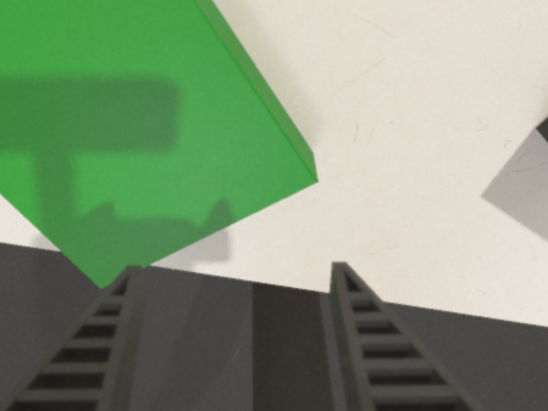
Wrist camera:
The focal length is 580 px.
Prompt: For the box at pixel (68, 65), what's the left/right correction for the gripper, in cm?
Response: left 6.0

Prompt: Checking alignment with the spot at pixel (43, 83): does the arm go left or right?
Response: left

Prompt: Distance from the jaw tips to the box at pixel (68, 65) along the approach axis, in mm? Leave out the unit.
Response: 99

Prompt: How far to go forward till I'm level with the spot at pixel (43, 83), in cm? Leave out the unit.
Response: 10.0

